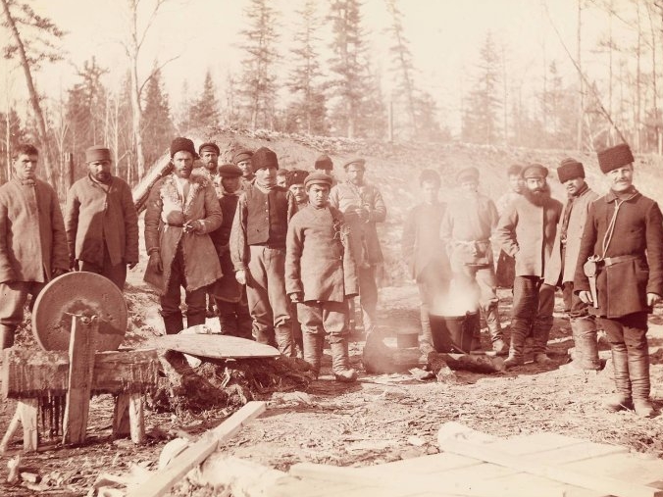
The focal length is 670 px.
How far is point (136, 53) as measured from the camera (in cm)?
374

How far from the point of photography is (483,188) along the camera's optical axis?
625 cm

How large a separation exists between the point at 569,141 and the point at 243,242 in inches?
106

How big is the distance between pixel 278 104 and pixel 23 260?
1787mm

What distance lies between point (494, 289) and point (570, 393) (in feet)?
5.82

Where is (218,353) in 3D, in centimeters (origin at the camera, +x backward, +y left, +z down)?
(-448, 76, 71)

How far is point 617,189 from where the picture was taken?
174 inches

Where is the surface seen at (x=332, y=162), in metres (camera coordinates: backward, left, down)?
(-5.50, -0.01, -0.71)

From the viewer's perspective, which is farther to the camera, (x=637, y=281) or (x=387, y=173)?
(x=387, y=173)

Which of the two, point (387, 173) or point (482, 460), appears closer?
point (482, 460)

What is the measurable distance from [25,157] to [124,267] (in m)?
1.43

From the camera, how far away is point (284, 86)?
13.0ft

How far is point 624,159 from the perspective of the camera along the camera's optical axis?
14.4 feet

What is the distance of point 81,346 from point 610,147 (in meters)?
3.53

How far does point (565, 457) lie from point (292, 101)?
2470 millimetres

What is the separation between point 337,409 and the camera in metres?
4.33

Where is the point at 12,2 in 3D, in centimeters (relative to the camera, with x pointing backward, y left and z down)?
(-326, 156, -121)

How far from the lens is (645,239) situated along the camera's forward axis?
434 cm

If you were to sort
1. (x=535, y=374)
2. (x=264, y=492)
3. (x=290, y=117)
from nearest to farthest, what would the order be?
(x=264, y=492)
(x=290, y=117)
(x=535, y=374)

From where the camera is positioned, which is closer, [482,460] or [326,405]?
[482,460]

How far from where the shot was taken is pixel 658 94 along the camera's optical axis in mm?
4688

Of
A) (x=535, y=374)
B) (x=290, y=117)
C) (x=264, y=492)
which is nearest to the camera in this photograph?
(x=264, y=492)

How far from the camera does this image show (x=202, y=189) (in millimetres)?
5276
